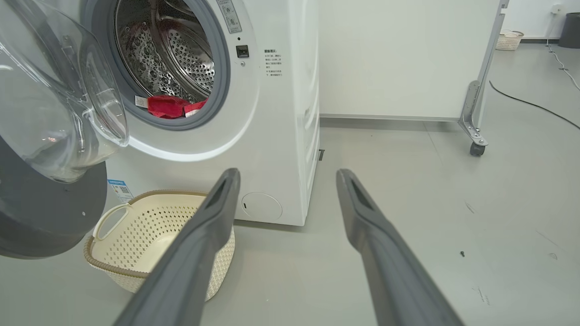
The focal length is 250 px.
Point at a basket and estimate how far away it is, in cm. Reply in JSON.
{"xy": [125, 253], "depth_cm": 60.3}
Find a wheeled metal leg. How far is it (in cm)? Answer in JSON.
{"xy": [477, 146], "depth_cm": 85.4}
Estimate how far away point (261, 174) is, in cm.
58.9
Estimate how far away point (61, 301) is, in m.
0.566
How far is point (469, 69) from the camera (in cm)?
92.5
